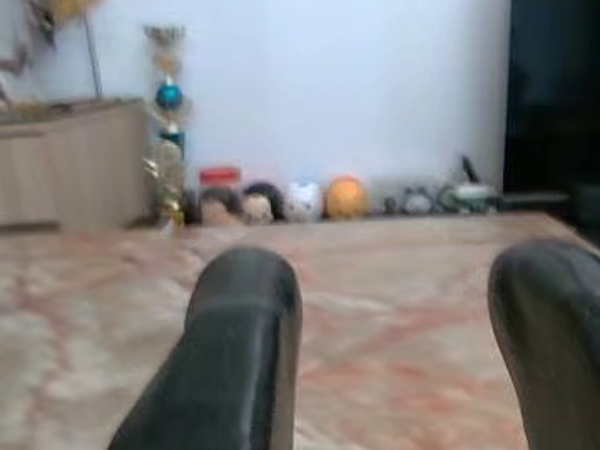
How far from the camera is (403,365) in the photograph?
0.556 metres

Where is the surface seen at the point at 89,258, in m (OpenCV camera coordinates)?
(-0.293, 0.048, 0.940)

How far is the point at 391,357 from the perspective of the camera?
0.571 meters

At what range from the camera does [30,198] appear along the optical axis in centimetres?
118.8

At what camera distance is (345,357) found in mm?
577

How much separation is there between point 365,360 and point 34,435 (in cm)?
26.7

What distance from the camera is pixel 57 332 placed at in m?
0.676

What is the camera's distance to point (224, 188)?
1603mm

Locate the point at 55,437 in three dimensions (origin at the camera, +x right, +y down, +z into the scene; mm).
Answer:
(-176, 153, 475)

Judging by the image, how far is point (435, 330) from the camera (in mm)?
622

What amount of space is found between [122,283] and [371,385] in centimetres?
40.4

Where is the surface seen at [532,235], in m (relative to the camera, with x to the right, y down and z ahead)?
(0.319, 0.015, 0.928)

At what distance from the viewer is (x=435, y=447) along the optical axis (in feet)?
1.422

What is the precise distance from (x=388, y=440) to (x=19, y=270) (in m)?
0.644

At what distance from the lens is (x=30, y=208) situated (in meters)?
1.193
